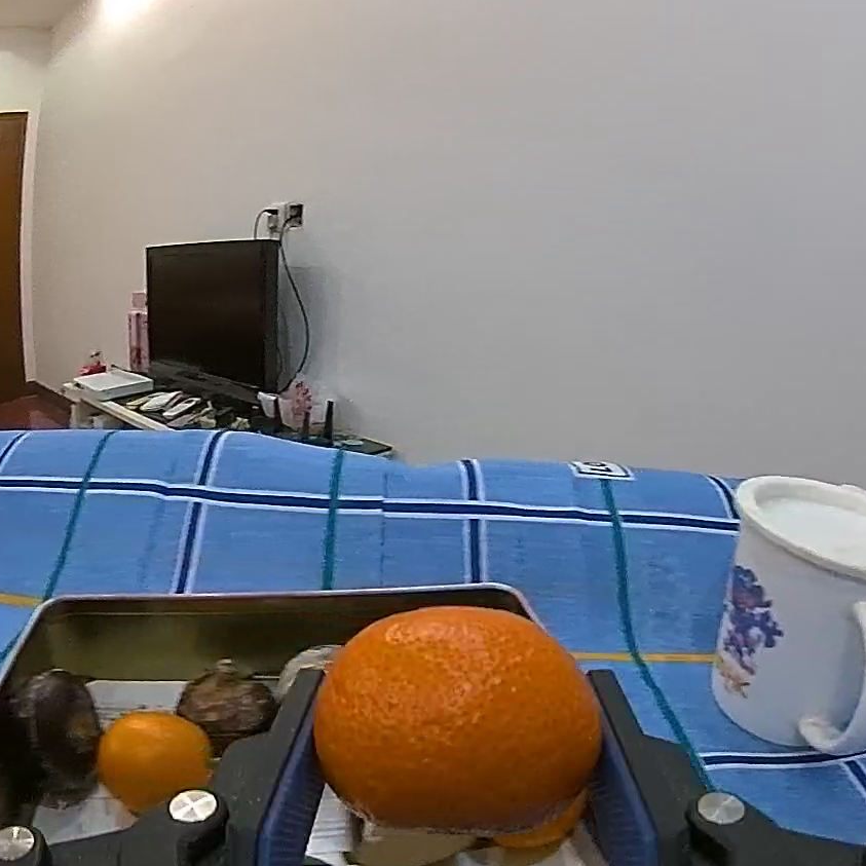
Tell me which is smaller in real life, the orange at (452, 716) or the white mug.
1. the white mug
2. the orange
2.
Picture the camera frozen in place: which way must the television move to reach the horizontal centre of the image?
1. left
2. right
2.
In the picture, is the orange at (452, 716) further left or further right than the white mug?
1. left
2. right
1.
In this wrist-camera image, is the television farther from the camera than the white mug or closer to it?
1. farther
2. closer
1.
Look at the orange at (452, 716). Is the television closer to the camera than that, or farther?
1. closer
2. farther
2.
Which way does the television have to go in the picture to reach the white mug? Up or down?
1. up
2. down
2.
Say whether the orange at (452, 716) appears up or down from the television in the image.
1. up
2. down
2.
